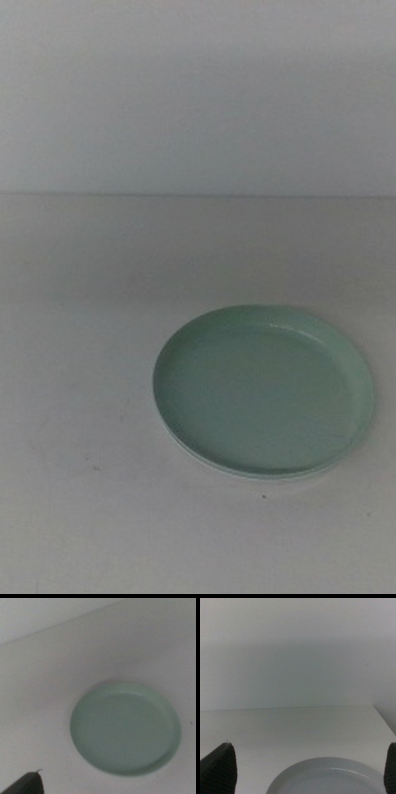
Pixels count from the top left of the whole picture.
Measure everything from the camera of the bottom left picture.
Width of the mint bowl at pixel (125, 728) please. Tell me briefly.
Maybe 0.183 m.
